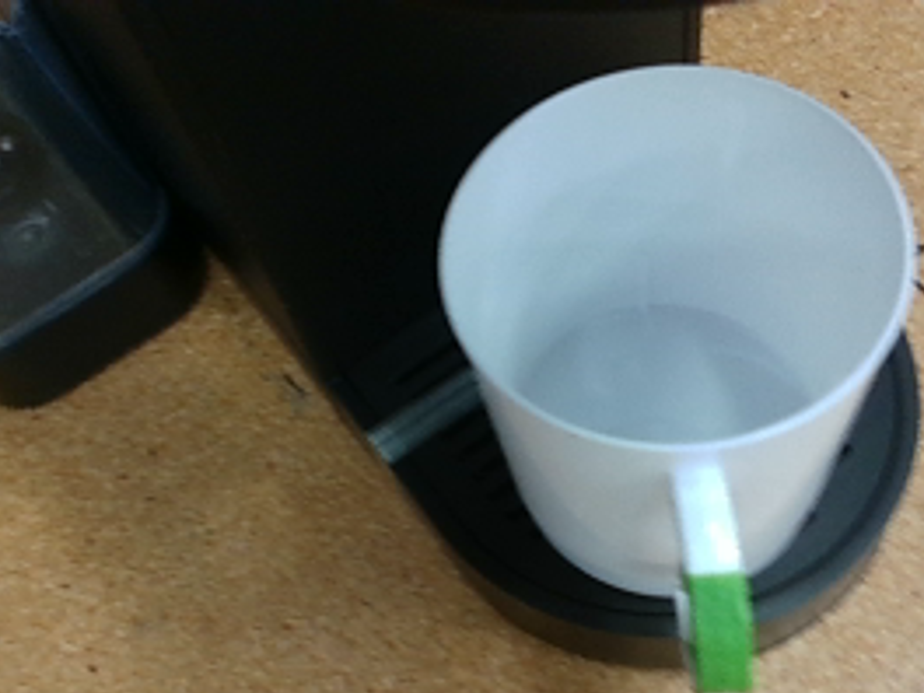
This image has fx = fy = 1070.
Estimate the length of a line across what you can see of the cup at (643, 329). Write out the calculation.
Actual span ≈ 9.6 cm
Opposite edges: (543, 531), (769, 80)
Span in the image = √((769 − 543)² + (531 − 80)²) = 504 px
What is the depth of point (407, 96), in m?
0.210
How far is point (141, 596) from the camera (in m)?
0.281
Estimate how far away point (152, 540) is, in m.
0.287
